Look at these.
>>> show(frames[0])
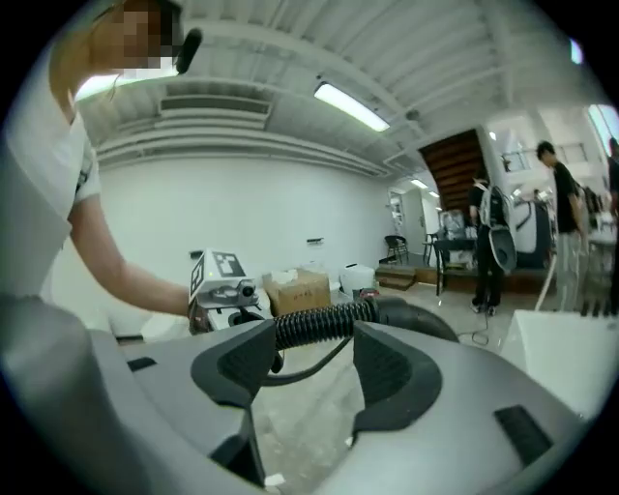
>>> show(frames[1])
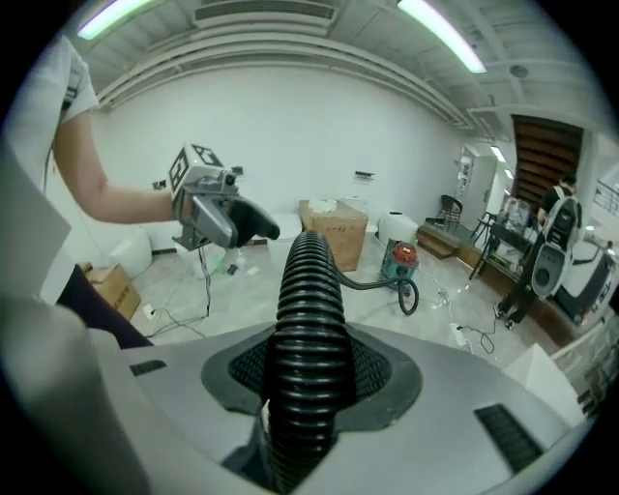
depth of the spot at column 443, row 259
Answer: 1.93 m
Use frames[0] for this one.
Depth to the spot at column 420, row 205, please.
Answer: 3.58 m
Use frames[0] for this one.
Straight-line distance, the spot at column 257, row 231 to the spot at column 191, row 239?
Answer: 0.90 m
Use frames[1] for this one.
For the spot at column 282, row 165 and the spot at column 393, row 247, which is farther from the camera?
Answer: the spot at column 282, row 165
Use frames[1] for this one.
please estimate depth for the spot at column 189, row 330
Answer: 0.87 m
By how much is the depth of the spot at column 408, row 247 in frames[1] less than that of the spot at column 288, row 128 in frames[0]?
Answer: 0.62 m
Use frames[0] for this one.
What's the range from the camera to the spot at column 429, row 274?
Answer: 2.27 m
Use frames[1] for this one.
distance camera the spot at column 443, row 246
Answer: 2.10 m
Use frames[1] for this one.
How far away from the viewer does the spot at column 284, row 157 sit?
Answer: 1.66 m
